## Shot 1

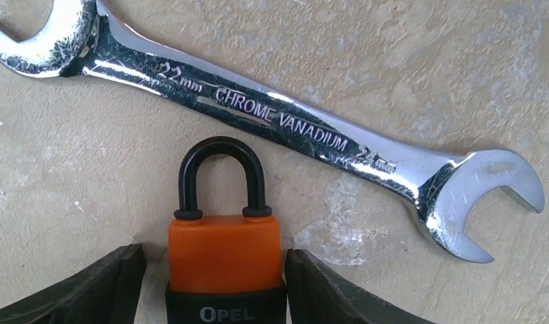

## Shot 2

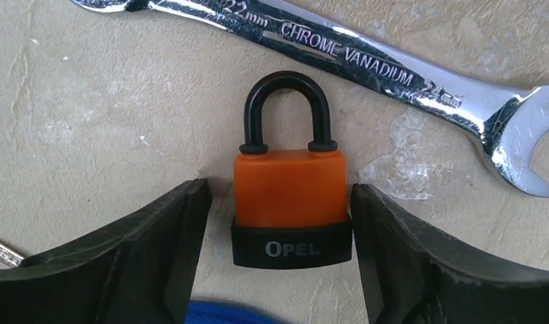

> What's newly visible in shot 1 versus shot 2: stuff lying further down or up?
Up.
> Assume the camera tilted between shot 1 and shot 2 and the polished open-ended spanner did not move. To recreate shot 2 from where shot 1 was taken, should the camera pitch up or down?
Down.
